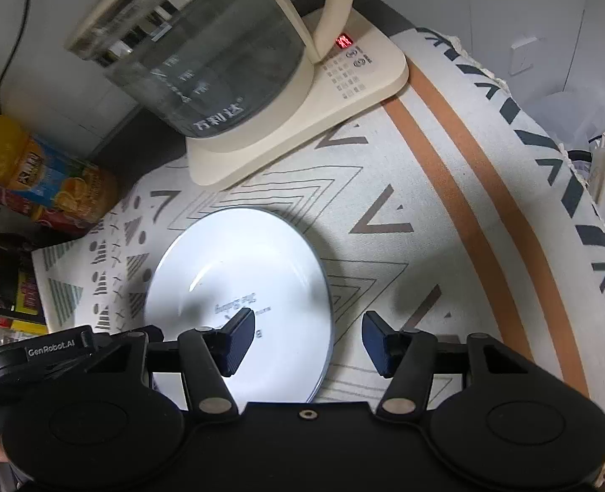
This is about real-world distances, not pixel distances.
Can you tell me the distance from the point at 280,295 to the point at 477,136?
185 millimetres

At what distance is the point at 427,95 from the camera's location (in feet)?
0.711

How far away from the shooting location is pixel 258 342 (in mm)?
220

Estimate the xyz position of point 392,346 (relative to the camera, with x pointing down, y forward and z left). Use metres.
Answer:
(0.033, 0.096, -0.029)

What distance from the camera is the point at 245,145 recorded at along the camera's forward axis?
9.69 inches

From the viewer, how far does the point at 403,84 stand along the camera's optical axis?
0.217 metres

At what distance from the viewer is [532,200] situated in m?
0.162

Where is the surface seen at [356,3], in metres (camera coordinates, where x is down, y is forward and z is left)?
(-0.279, 0.275, -0.061)

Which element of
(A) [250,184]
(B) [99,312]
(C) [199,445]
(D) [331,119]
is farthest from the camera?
(B) [99,312]

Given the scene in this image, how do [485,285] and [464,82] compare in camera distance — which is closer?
[485,285]

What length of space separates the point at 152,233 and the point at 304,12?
0.298 metres

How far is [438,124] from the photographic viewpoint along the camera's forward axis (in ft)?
0.682

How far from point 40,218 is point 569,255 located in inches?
22.79

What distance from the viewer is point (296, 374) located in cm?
19.9

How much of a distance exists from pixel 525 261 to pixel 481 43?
476 mm

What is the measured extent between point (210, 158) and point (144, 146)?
0.155m

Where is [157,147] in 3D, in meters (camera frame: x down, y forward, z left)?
(-0.119, 0.340, 0.179)

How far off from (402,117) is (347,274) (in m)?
0.131

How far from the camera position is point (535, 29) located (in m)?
0.372

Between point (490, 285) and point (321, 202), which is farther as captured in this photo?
point (321, 202)

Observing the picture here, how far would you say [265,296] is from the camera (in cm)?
22.6

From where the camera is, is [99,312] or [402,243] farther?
[99,312]

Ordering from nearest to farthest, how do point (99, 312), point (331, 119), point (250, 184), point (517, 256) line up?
1. point (517, 256)
2. point (331, 119)
3. point (250, 184)
4. point (99, 312)
